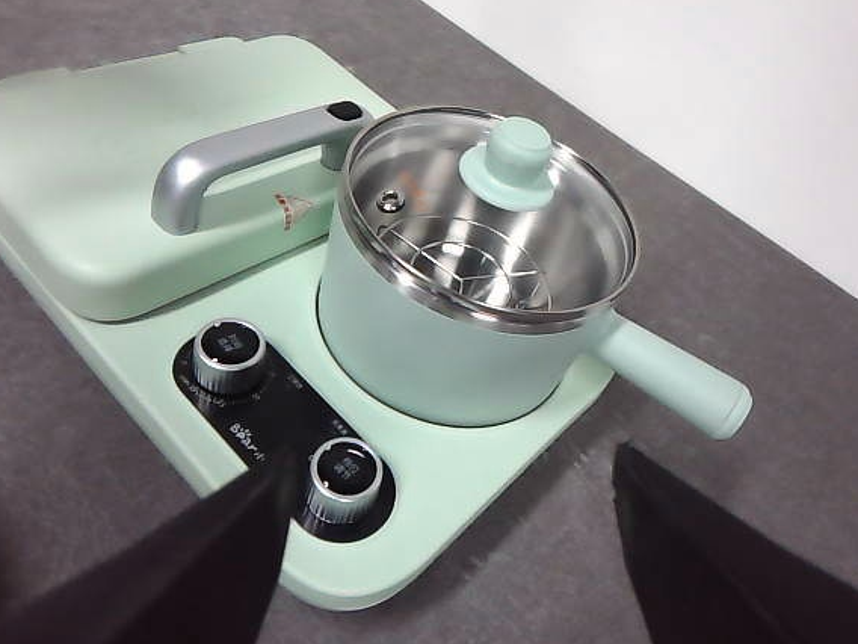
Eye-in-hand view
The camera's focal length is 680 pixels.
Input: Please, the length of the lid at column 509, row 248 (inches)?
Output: 5.9 inches end to end.
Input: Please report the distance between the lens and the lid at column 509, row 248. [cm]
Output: That's 38.4 centimetres.
